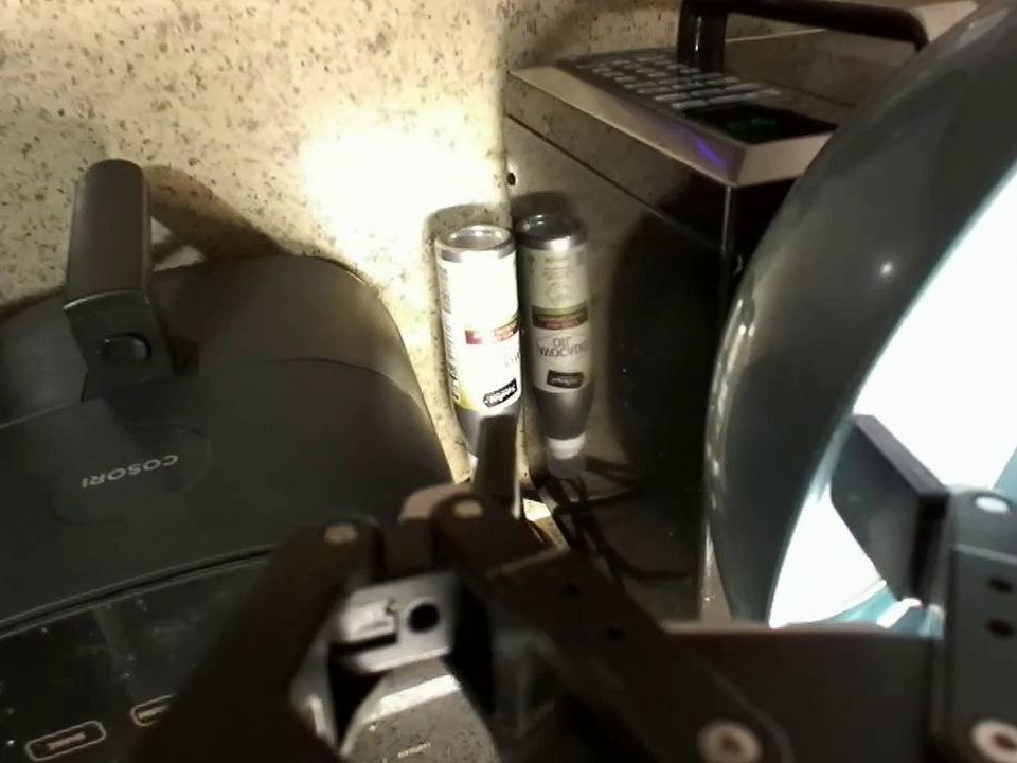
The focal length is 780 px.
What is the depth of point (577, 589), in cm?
9.5
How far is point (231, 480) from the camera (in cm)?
29.8
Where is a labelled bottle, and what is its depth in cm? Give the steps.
Position in the image: (474, 250)
Opposite edges: (445, 343), (519, 337)
Apparent size = √((519 − 445)² + (343 − 337)²) = 74 px
True size ≈ 5.1 cm
Distance = focal length × true size / apparent size = 780 × 5.1 / 74 = 53.8 cm
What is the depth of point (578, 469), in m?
0.625
